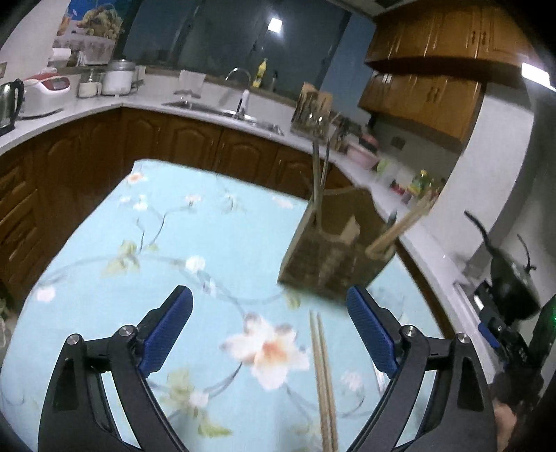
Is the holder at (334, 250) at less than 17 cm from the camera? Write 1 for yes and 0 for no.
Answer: 0
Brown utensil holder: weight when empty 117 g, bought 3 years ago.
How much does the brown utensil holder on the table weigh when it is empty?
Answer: It weighs 117 g when empty.
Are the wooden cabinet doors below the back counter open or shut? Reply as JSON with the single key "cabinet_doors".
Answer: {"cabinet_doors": "shut"}
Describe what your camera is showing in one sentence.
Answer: My two black gripper fingers are over a table with a pale blue covering in a kitchen, where two thin sticks lie in front of a brown holder with utensils in it, with counters and wooden cabinets behind.
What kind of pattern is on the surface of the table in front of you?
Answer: It has a floral pattern.
